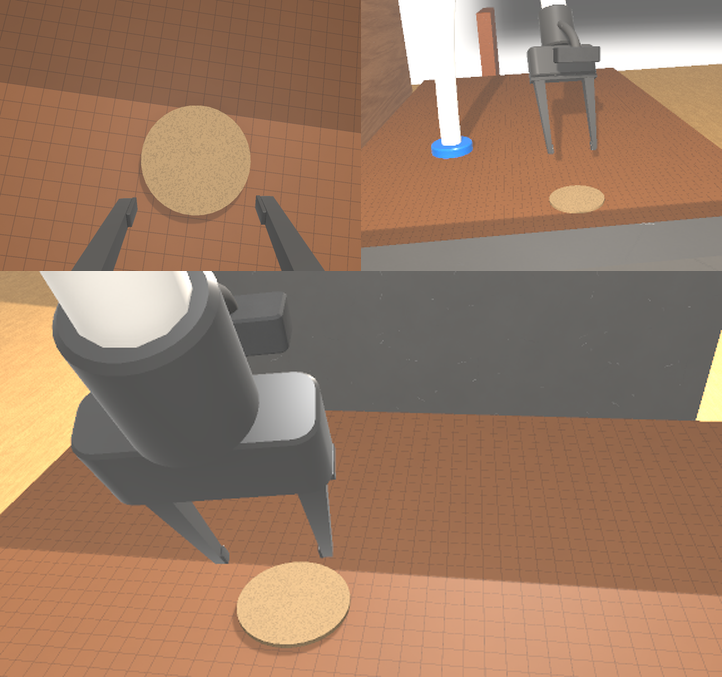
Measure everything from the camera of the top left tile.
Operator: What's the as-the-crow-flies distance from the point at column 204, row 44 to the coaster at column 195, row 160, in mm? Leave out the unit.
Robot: 104
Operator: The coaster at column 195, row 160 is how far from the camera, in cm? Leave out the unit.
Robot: 21.6
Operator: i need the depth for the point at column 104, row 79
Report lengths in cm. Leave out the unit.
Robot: 23.1
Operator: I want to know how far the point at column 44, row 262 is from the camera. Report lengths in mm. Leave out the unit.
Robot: 212
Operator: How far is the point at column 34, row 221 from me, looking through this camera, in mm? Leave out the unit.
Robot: 216
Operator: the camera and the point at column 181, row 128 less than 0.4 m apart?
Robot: Yep.
